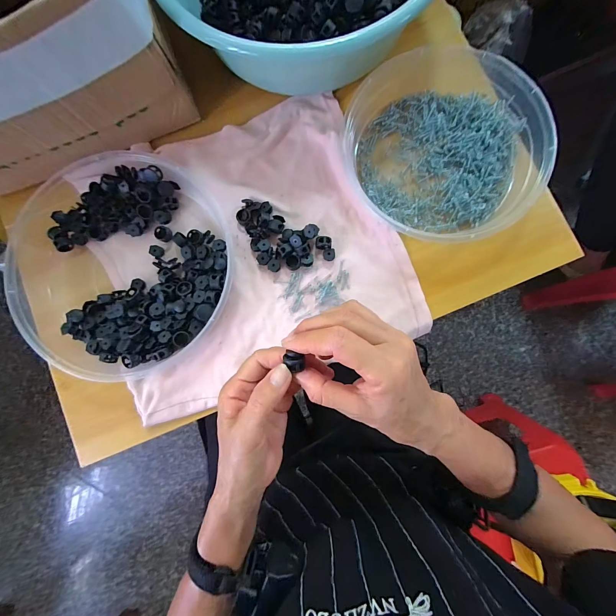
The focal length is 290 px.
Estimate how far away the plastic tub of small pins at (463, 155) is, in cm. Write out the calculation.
Opposite edges: (343, 143), (558, 143)
Real span ≈ 22.6 cm
Span in the image = 558 − 343 = 215 px
Depth = focal length × real span ÷ span in the image = 290 × 22.6 ÷ 215 = 30.5 cm
